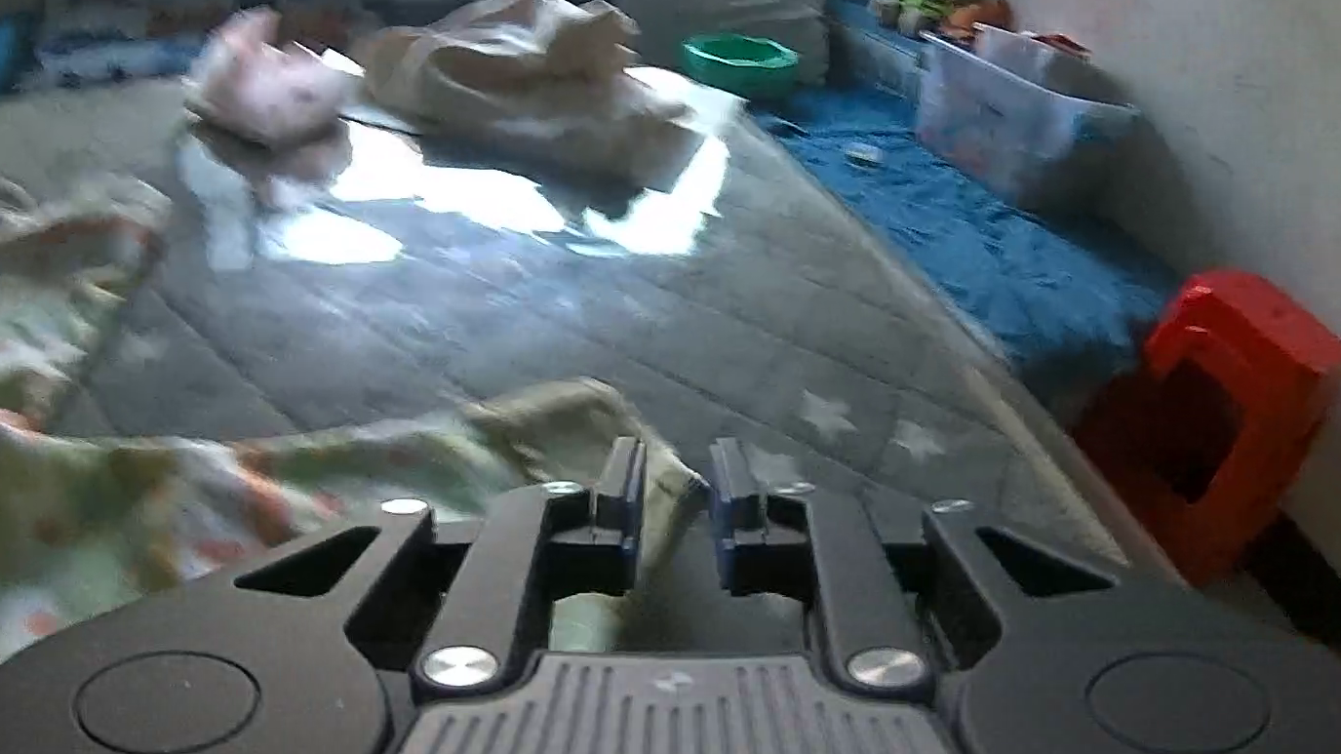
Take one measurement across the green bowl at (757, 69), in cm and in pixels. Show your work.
Real size ≈ 26.9 cm
Opposite edges: (684, 58), (796, 75)
Size in pixels = √((796 − 684)² + (75 − 58)²) = 113 px
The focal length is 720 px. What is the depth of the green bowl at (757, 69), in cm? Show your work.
Distance from the camera = focal length × real size / size in pixels = 720 × 26.9 / 113 = 171.4 cm
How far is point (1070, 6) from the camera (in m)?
1.422
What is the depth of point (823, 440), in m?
0.269
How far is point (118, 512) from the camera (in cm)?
16.5
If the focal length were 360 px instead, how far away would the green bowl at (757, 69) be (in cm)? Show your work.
Distance from the camera = focal length × real size / size in pixels = 360 × 26.9 / 113 = 85.7 cm
